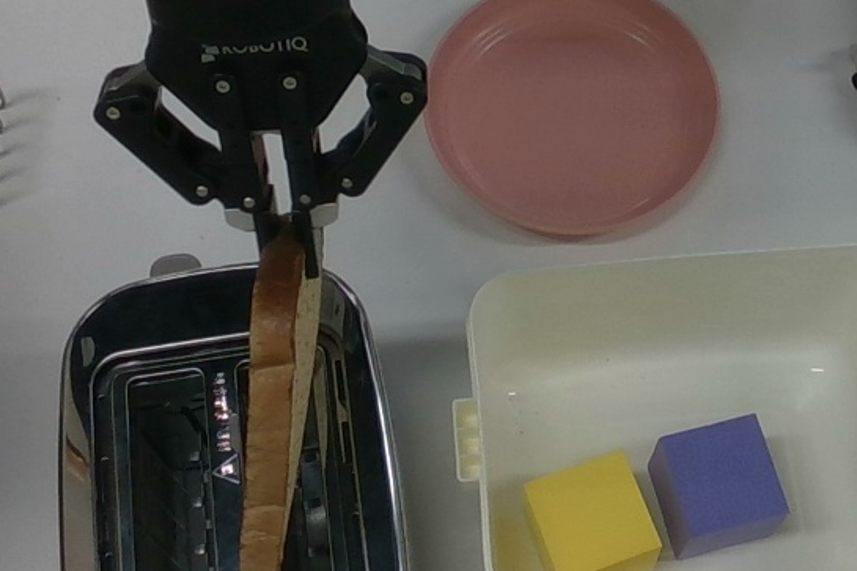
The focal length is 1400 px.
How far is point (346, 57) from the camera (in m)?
0.537
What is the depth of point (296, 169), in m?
0.564
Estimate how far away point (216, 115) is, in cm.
54.0
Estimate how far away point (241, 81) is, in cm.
53.9
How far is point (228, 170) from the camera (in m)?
0.563
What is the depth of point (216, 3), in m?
0.491
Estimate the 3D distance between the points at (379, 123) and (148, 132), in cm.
9.0
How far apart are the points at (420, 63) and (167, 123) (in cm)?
10.4
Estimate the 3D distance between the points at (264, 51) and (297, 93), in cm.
2.0
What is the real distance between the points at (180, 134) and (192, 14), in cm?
8.1
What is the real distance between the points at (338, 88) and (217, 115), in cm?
4.7
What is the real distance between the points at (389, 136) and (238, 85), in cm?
6.2
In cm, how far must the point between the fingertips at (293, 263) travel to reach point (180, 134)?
7.8
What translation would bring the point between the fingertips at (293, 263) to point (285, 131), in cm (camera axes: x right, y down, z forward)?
0.8, -5.2, -6.1
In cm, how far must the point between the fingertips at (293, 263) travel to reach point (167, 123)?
8.5
